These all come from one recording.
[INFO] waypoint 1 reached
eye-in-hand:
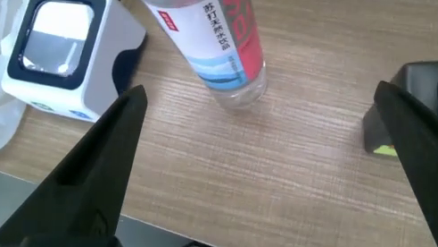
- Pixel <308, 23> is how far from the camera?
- About 10.9 in.
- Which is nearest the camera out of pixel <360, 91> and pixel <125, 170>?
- Pixel <125, 170>.
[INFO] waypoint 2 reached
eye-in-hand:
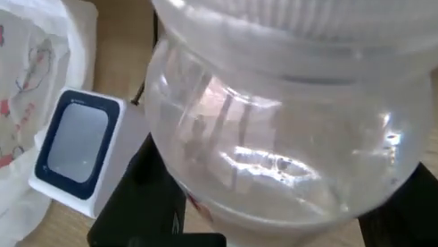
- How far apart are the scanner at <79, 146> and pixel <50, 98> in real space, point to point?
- About 7.1 in.
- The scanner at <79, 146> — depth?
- About 10.7 in.
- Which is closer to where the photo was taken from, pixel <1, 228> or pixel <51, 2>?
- Pixel <1, 228>.
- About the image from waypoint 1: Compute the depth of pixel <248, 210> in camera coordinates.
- About 9.6 in.
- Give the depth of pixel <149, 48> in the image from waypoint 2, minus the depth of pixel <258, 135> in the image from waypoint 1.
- 4.5 in.
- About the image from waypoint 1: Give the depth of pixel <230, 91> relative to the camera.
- About 9.0 in.
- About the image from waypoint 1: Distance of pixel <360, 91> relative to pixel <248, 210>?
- About 5.6 in.
